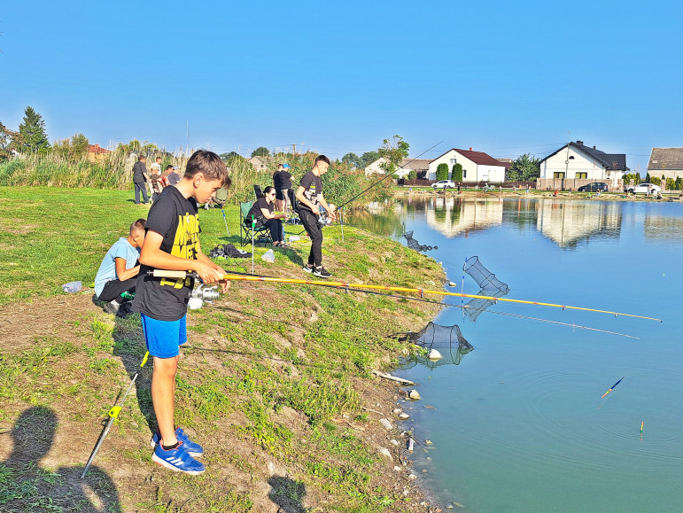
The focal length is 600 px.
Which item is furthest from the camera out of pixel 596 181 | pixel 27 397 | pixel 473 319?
pixel 596 181

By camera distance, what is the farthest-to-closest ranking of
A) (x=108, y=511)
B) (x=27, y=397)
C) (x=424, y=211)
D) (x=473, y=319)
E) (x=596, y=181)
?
(x=596, y=181) → (x=424, y=211) → (x=473, y=319) → (x=27, y=397) → (x=108, y=511)

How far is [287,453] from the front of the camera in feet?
16.4

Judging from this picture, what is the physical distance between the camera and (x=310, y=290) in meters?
10.0

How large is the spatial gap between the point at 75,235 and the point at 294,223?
18.7 ft

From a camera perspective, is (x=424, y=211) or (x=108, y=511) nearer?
(x=108, y=511)

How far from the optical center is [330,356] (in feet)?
26.3

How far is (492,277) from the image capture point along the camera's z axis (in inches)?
559

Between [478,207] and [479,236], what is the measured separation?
2184 centimetres

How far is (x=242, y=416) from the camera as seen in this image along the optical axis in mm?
5078

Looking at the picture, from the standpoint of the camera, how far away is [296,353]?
7377mm

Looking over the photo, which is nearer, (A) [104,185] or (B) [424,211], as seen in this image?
(A) [104,185]

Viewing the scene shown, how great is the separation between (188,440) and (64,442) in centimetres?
82

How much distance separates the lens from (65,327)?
18.8ft

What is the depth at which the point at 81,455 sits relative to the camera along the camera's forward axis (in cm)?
385

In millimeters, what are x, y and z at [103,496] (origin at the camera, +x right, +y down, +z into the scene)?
(-1427, 1439, 3546)

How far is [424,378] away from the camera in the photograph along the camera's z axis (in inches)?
336

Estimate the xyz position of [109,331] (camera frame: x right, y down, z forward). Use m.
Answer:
(-2.27, 0.74, 5.84)

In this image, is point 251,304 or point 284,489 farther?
point 251,304

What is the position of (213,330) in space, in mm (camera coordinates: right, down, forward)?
(-1422, 827, 6600)

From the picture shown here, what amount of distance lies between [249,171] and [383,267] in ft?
53.0

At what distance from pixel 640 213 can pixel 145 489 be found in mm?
44940

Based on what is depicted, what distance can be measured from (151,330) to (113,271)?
3.09 metres
